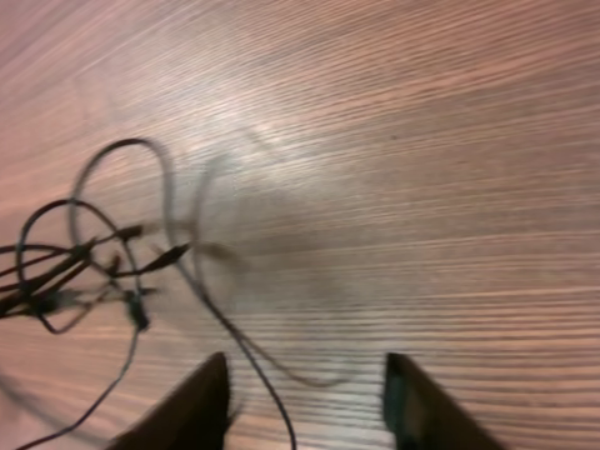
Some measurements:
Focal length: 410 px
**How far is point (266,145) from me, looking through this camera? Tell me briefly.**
Seen from the camera, point (266,145) lies at a depth of 0.29 m.

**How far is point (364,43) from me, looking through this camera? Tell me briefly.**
Seen from the camera, point (364,43) lies at a depth of 0.24 m.

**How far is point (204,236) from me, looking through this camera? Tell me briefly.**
Seen from the camera, point (204,236) lies at a depth of 0.33 m.

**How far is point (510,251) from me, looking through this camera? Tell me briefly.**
Seen from the camera, point (510,251) lies at a depth of 0.23 m.

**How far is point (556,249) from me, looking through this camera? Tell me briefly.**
Seen from the camera, point (556,249) lies at a depth of 0.22 m.

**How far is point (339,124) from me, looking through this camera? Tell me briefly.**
Seen from the camera, point (339,124) lies at a depth of 0.26 m.

